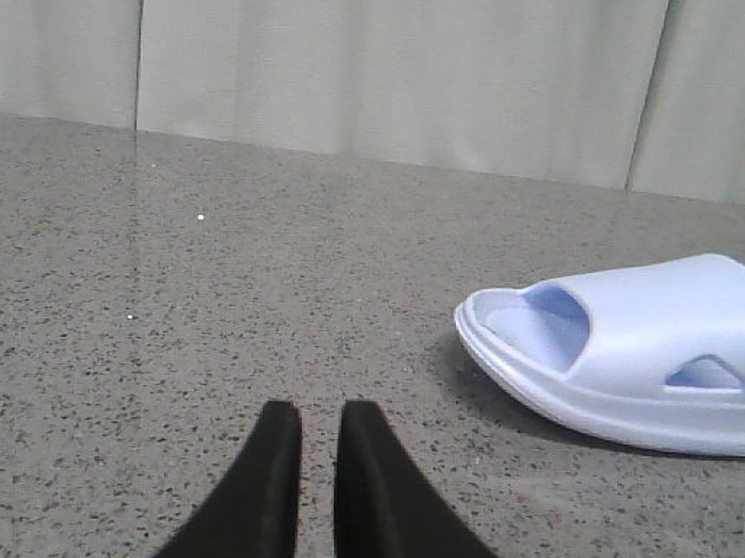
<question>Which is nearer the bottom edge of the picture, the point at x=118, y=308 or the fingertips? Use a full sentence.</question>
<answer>The fingertips are nearer the bottom of the picture than the point at x=118, y=308.</answer>
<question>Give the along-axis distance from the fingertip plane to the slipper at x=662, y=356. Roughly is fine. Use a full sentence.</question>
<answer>The slipper at x=662, y=356 lies ahead of the gripper tips, along the gripper axis, by 0.14 m.</answer>
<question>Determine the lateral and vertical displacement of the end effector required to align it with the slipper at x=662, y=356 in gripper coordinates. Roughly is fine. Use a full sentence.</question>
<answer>The alignment correction needed for the slipper at x=662, y=356 in the end effector's frame is 0.13 m to the right and 0.06 m down.</answer>
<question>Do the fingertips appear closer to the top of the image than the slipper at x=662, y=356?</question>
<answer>No.</answer>
